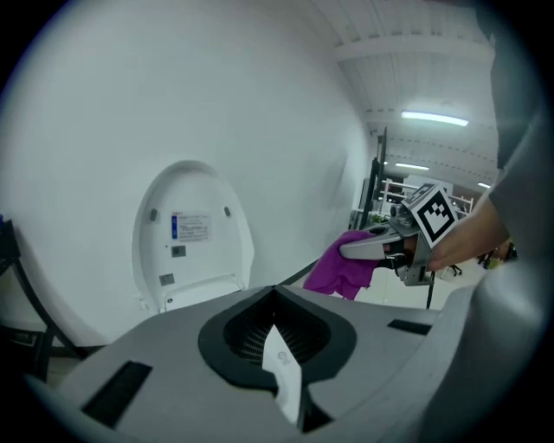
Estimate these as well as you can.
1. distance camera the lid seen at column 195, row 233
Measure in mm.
436
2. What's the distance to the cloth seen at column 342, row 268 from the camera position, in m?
0.211
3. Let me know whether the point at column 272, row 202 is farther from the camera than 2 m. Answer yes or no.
no
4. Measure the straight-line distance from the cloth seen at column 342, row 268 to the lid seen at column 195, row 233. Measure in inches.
18.7
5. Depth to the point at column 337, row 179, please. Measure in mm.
1505
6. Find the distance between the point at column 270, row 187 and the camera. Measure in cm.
80.7
